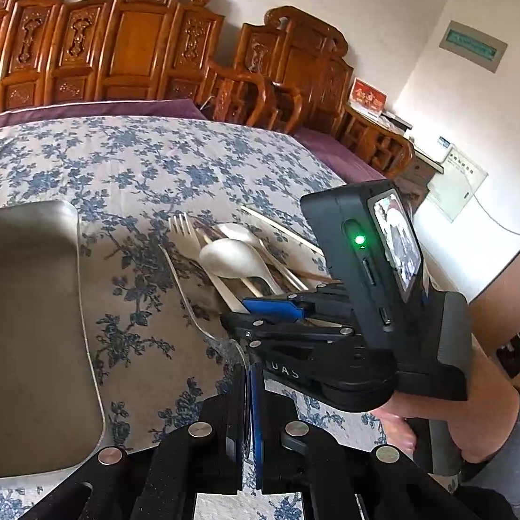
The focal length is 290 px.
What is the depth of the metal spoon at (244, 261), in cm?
27.3
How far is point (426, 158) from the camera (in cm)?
129.3
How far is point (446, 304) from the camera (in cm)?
13.7
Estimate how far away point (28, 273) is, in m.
0.206
